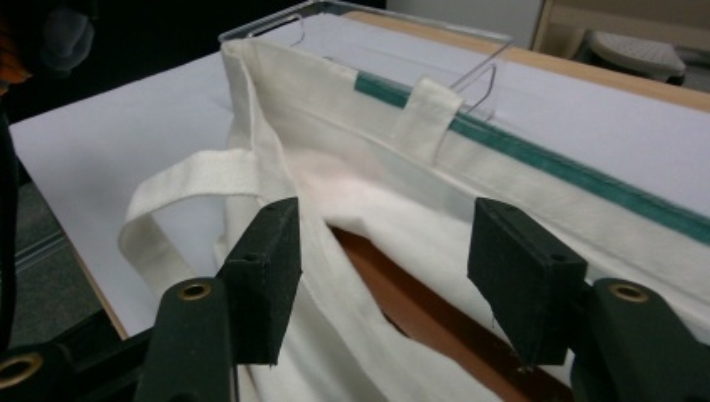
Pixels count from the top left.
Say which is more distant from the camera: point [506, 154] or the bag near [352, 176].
the bag near [352, 176]
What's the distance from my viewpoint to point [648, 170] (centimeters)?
approx. 30.3 centimeters
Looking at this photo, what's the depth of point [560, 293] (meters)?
approx. 0.070 meters
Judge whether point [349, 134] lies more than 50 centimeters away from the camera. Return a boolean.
false
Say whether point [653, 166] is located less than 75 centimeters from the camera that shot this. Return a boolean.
true
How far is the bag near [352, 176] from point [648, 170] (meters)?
approx. 0.265 meters
